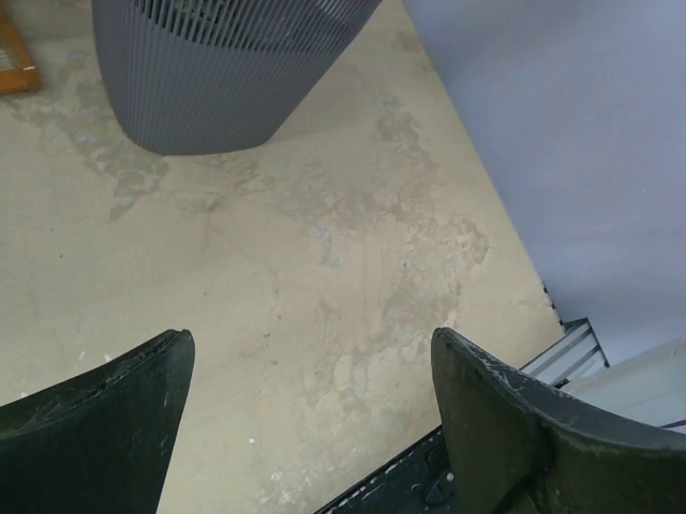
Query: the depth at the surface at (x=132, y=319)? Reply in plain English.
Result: Somewhere near 0.453 meters.
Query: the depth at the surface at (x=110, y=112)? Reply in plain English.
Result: Somewhere near 0.507 meters.
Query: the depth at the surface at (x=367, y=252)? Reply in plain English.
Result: Somewhere near 0.612 meters.
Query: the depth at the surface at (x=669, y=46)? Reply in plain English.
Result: Somewhere near 0.564 meters.
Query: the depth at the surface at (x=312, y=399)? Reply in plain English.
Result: Somewhere near 0.515 meters.
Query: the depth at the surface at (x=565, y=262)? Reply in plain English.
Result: Somewhere near 0.761 meters.
